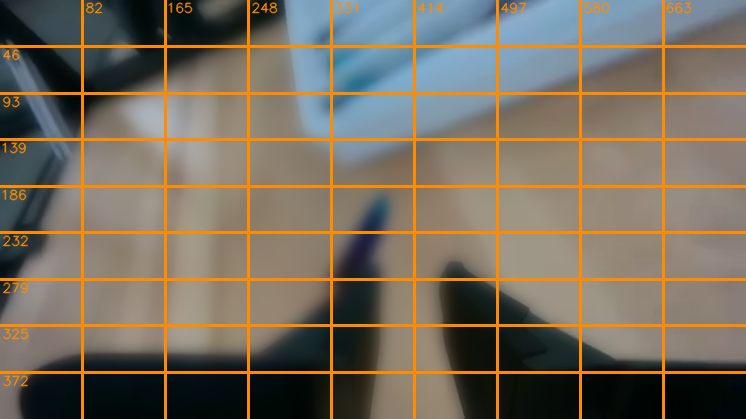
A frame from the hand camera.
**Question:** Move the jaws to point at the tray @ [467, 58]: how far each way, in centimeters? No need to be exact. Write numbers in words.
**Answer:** Six centimetres right and seven centimetres up

